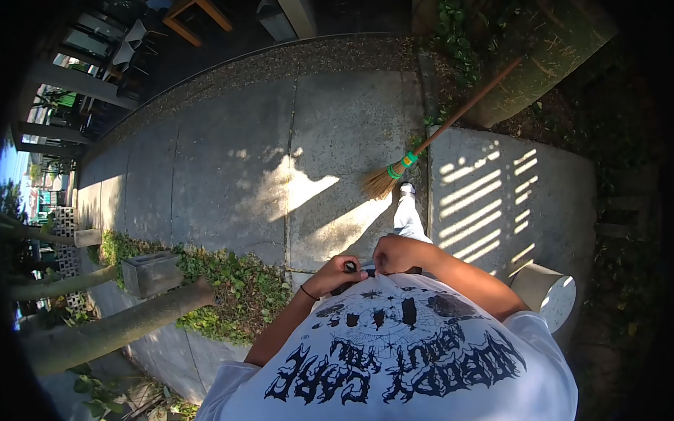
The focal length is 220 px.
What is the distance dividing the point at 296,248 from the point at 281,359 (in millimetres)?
1438

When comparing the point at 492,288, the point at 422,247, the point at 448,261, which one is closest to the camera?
the point at 492,288

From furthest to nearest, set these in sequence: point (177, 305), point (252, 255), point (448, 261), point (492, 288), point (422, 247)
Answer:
point (252, 255), point (177, 305), point (422, 247), point (448, 261), point (492, 288)

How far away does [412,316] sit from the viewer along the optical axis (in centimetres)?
23.7

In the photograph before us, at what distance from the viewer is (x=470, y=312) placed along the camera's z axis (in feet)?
0.708

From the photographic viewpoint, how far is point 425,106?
55.16 inches

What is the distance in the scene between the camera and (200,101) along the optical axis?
1761mm

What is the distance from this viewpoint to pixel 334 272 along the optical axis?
51.0 cm

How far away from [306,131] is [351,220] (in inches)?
30.00

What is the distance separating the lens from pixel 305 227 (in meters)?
1.592

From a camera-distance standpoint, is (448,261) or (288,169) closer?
(448,261)

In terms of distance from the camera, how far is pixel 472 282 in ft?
1.131

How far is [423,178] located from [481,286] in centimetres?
119.8

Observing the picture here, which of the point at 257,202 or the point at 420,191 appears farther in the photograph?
the point at 257,202

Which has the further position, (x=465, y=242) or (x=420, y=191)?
(x=420, y=191)

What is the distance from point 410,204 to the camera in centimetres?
128.8

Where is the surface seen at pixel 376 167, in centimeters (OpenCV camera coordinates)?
(27.4, -30.2, 150.8)

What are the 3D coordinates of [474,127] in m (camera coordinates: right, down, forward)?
(0.973, -0.596, 1.262)

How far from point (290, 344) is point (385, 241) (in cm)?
32.0

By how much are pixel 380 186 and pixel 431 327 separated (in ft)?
3.806

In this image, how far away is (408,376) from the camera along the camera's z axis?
6.10 inches

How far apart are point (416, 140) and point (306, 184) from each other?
846 millimetres

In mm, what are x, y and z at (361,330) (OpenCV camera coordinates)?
(29, 141, 232)
